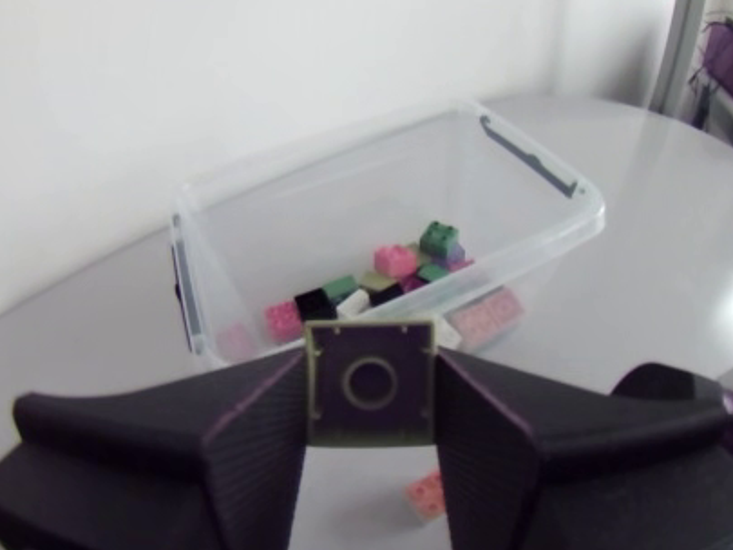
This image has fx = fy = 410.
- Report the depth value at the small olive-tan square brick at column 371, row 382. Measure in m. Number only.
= 0.093
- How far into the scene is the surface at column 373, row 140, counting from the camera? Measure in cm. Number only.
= 33.8
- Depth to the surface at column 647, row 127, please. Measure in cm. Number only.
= 64.9
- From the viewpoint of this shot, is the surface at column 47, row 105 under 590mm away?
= yes
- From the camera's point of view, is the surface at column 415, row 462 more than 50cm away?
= no
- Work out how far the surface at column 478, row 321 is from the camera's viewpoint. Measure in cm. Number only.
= 34.8
